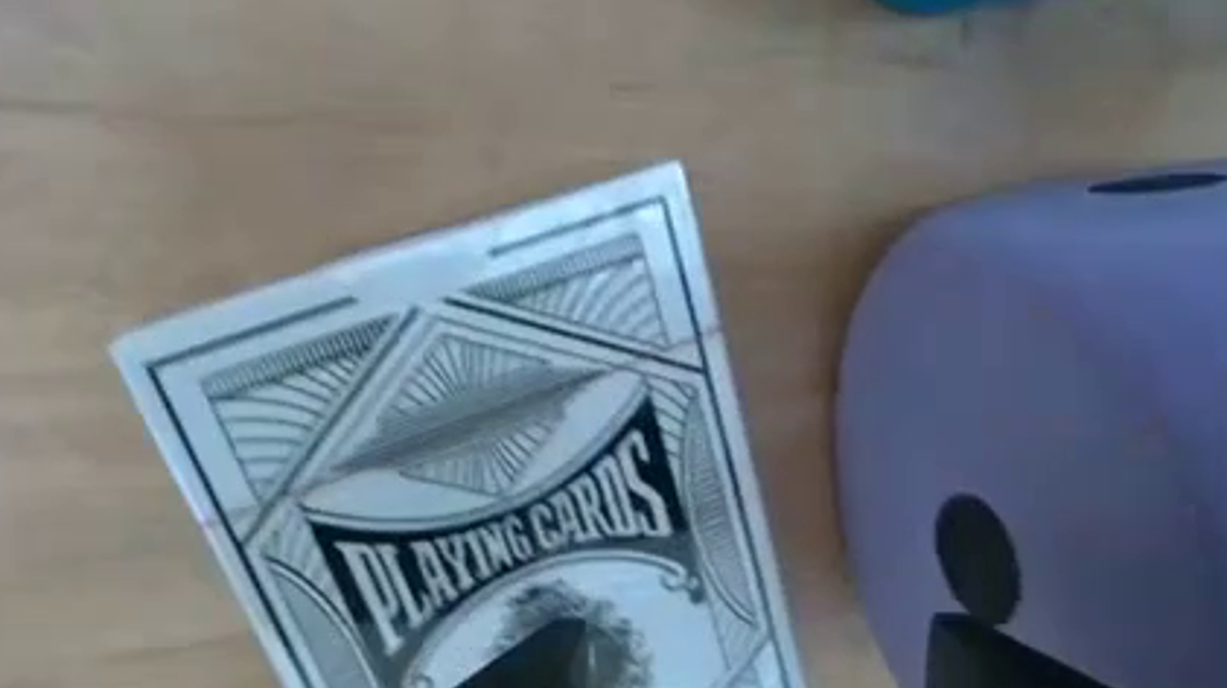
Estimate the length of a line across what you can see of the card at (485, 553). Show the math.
True span ≈ 6.6 cm
Edges: (253, 621), (753, 475)
Span in the image = sqrt((753 - 253)^2 + (621 - 475)^2) = 521 px
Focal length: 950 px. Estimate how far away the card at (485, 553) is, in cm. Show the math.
Depth = focal length * true span / span in the image = 950 * 6.6 / 521 = 12.0 cm
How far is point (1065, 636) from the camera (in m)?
0.108
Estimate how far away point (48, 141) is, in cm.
10.5
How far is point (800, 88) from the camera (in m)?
0.133
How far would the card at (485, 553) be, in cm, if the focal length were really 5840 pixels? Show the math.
Depth = focal length * true span / span in the image = 5840 * 6.6 / 521 = 74.0 cm
